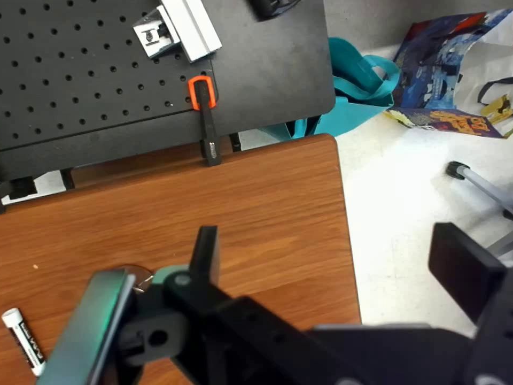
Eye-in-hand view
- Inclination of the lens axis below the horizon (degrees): 72
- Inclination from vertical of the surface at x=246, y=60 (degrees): 89
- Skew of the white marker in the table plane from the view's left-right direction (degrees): 73
